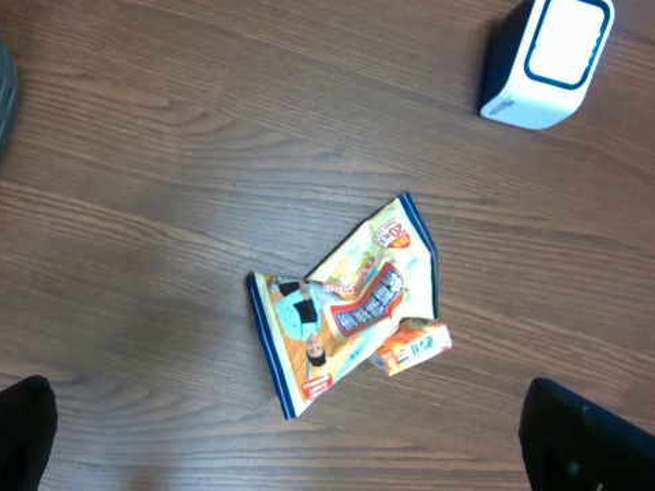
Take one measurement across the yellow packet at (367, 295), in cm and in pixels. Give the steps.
Actual span: about 19.6 cm
Opposite edges: (265, 350), (436, 259)
Span in pixels = sqrt((436 - 265)^2 + (350 - 259)^2) = 194 px
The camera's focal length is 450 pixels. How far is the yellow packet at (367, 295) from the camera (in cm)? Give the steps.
Distance from the camera = focal length * actual span / span in pixels = 450 * 19.6 / 194 = 45.5 cm
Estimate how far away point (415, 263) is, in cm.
44.3
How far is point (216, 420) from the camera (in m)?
0.44
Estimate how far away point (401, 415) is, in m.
0.48
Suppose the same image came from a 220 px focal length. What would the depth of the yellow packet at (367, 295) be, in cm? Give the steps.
Distance from the camera = focal length * actual span / span in pixels = 220 * 19.6 / 194 = 22.2 cm
